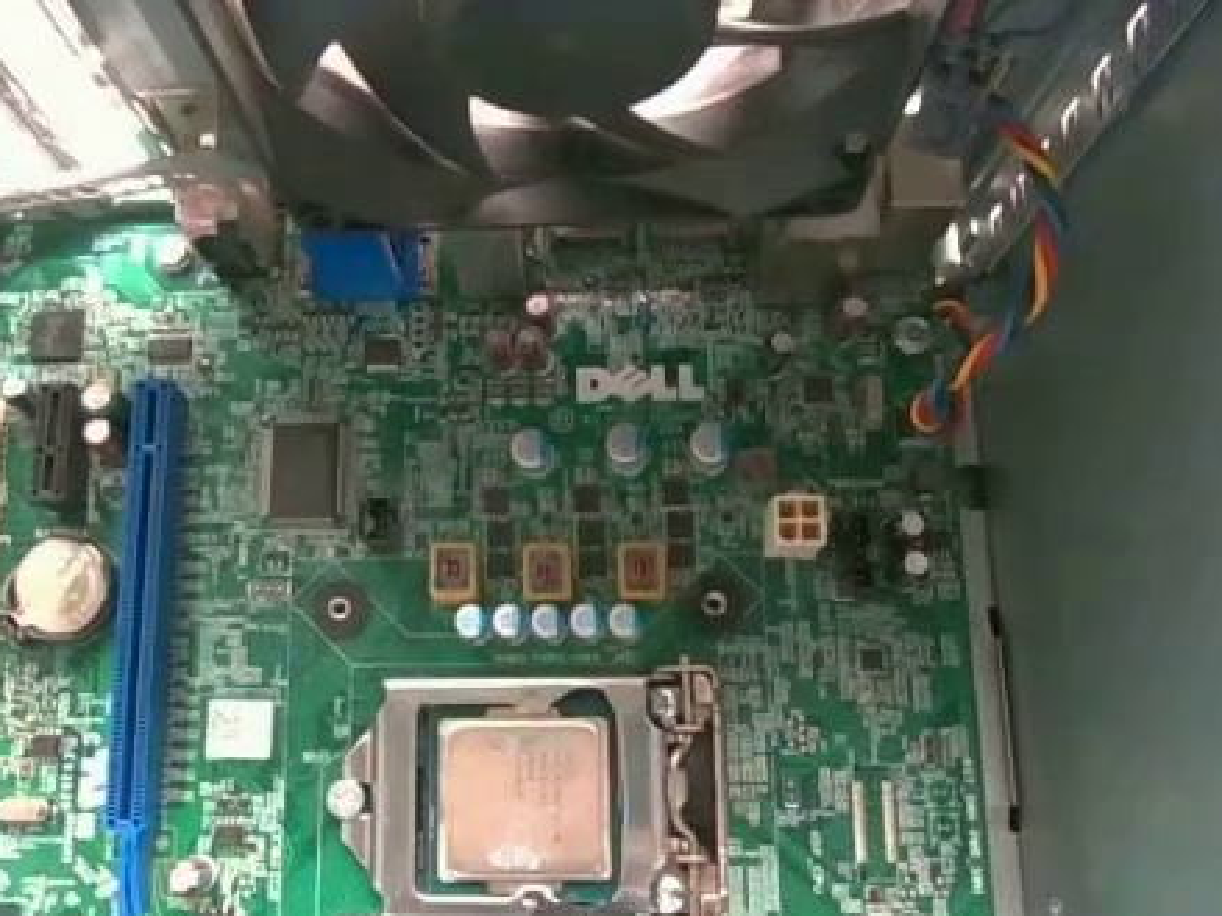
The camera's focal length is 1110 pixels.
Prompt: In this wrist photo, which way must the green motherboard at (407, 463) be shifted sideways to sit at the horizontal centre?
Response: right

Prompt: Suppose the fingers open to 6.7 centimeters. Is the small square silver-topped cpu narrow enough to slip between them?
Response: Yes.

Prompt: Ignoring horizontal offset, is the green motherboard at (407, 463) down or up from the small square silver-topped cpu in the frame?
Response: up

